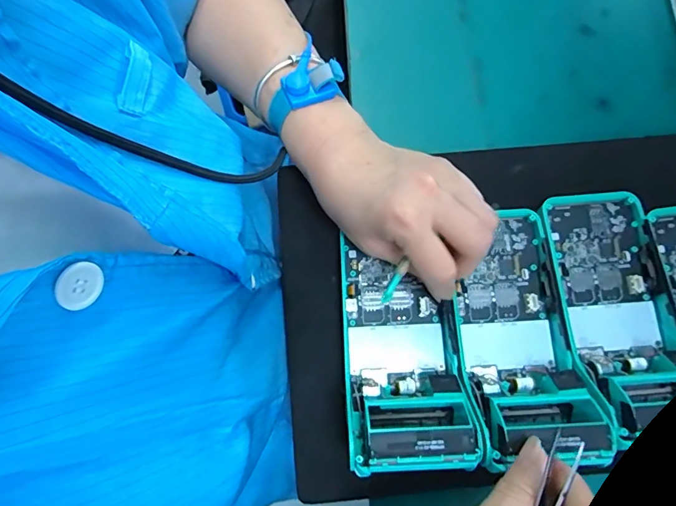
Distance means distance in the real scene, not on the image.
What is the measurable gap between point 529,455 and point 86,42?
299 mm

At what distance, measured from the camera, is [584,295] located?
0.322 meters

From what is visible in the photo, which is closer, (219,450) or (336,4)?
(219,450)

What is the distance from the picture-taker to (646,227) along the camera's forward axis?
0.325 m

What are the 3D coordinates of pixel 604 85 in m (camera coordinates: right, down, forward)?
(0.234, -0.148, 0.382)

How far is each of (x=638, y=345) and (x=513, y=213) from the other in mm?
129

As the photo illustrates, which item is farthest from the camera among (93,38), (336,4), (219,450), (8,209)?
(336,4)

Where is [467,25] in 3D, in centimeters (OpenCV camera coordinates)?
(11.7, -20.7, 39.4)

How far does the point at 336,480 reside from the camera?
30.6 centimetres

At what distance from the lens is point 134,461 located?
19.6cm

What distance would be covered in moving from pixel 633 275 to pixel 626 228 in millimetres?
36

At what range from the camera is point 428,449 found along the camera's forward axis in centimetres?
24.7

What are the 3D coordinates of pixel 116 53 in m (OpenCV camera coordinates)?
(-0.107, -0.096, 0.211)

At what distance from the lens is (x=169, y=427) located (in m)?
0.217

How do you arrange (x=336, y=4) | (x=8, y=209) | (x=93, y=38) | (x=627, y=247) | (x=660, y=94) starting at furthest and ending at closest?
(x=336, y=4) > (x=660, y=94) > (x=627, y=247) > (x=93, y=38) > (x=8, y=209)

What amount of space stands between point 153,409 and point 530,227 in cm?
28.3

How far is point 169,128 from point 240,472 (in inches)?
7.86

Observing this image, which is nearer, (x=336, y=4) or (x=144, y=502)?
(x=144, y=502)

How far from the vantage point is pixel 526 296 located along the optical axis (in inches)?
12.60

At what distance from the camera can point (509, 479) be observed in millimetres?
225

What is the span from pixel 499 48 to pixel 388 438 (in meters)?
0.344

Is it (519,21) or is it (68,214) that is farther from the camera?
(519,21)

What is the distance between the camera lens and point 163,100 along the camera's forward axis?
23.4 centimetres
